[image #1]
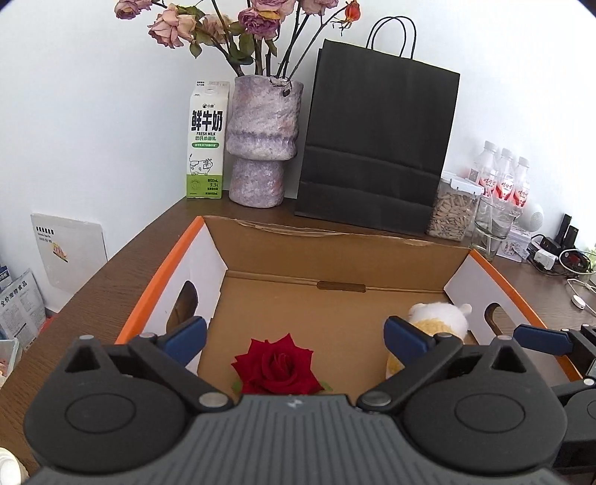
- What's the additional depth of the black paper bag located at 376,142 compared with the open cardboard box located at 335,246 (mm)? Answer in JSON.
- {"result_mm": 145}
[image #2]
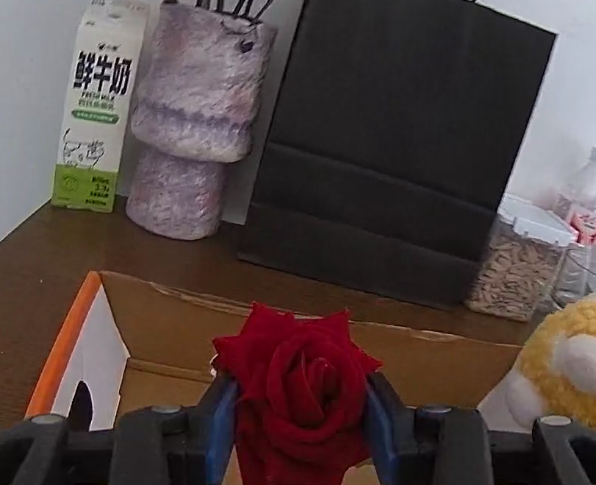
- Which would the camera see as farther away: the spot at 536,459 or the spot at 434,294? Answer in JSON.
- {"result": "spot at 434,294"}
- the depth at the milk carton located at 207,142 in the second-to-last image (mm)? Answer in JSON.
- {"result_mm": 481}
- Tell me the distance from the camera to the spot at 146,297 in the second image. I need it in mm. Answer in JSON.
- {"result_mm": 354}
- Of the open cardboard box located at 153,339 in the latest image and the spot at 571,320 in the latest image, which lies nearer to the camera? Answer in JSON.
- {"result": "spot at 571,320 in the latest image"}
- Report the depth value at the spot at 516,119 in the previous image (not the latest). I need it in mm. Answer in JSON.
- {"result_mm": 468}
